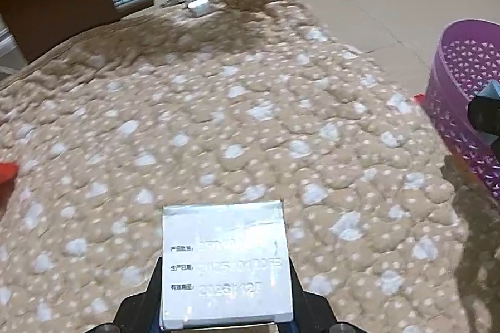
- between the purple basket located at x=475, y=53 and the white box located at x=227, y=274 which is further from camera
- Farther: the purple basket
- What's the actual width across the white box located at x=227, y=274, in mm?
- Somewhere near 32 millimeters.
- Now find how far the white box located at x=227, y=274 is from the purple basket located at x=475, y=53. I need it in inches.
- Somewhere around 16.8 inches.
